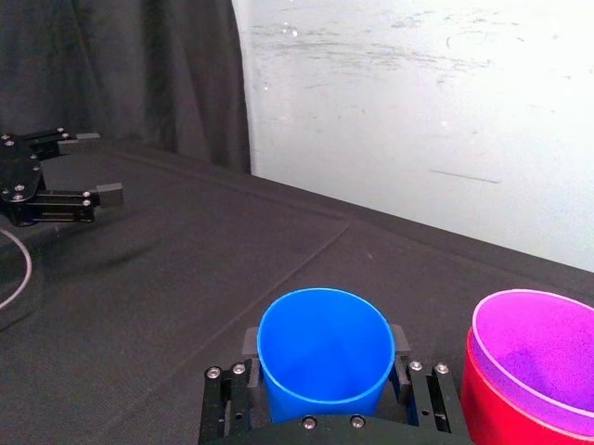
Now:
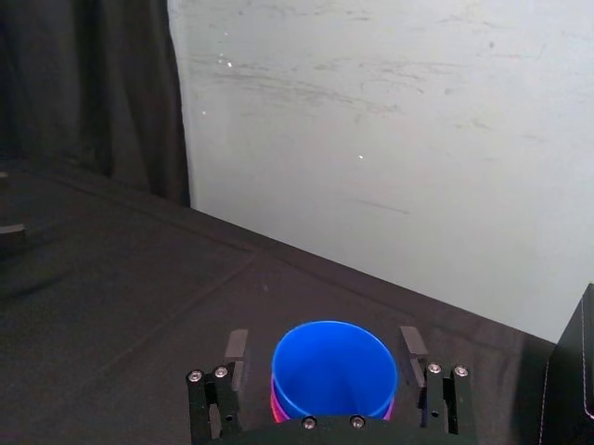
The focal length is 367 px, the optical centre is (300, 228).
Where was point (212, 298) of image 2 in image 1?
[314, 267]
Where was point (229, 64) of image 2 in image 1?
[294, 33]
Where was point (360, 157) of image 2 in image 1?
[443, 122]
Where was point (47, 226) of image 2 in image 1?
[129, 199]
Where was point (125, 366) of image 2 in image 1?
[237, 335]
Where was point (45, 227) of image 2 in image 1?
[127, 200]
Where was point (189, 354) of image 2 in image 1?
hidden
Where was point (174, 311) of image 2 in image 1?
[276, 280]
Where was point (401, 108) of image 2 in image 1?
[495, 62]
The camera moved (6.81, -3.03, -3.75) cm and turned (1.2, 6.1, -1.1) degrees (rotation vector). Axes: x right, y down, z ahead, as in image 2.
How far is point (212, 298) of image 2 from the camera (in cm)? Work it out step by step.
Match in image 1: (314, 267)
Lens distortion: small
Without the rotation = (314, 267) rotated by (-1.2, -6.1, 1.1) degrees = (274, 275)
Disparity in x = 274 − 212 = 62 px
Pixels from centre = 274 − 300 = -26 px
Depth = (focal length × move right − pixels from centre × move ahead) ÷ disparity = (367 × 6.81 − (-26) × (-3.75)) ÷ 62 = (2499.27 − 97.5) ÷ 62 = 2401.77 ÷ 62 = 38.7 cm
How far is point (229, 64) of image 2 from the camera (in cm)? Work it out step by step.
Match in image 1: (294, 33)
Lens distortion: small
Without the rotation = (294, 33) rotated by (-1.2, -6.1, 1.1) degrees = (259, 41)
Disparity in x = 259 − 229 = 30 px
Pixels from centre = 259 − 300 = -41 px
Depth = (focal length × move right − pixels from centre × move ahead) ÷ disparity = (367 × 6.81 − (-41) × (-3.75)) ÷ 30 = (2499.27 − 153.75) ÷ 30 = 2345.52 ÷ 30 = 78.2 cm
